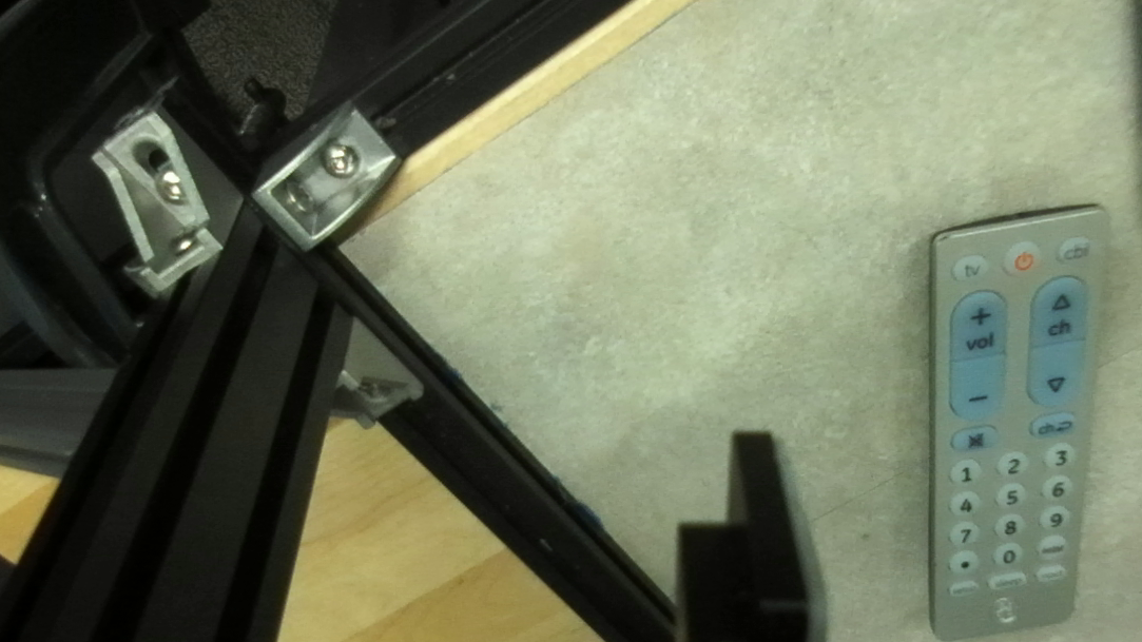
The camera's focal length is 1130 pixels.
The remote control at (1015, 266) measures 0.048 meters across.
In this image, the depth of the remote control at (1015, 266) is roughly 0.308 meters.
